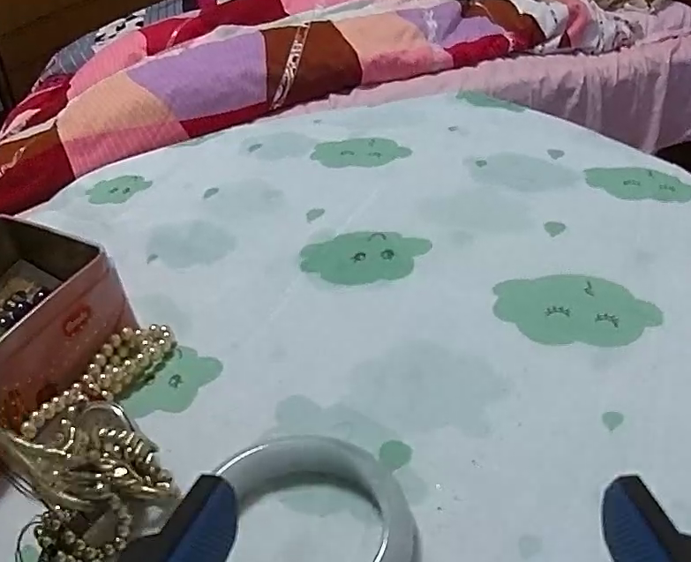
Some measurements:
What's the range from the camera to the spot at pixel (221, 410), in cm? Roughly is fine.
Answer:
approx. 21 cm
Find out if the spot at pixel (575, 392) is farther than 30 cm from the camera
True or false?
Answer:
false
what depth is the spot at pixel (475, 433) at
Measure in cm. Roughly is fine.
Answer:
approx. 17 cm
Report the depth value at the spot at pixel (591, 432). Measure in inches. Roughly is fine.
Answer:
approx. 6 in
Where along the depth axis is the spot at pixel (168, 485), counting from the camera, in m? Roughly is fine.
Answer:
approx. 0.17 m
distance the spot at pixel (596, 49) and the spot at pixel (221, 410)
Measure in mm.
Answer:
approx. 1259 mm
